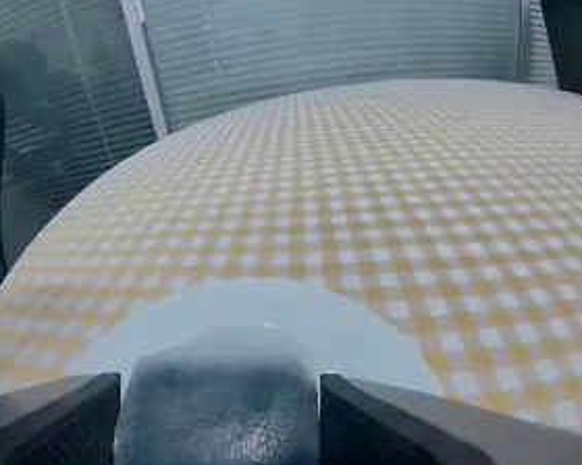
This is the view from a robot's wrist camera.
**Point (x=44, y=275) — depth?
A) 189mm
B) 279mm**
A

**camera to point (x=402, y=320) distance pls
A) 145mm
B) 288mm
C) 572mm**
A

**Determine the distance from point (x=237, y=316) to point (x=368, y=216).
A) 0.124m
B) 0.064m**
A

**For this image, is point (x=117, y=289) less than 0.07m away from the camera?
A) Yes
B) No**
B

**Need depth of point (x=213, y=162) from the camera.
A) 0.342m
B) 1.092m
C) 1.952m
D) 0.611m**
A

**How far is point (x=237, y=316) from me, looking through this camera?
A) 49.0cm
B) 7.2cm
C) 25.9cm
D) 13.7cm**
D

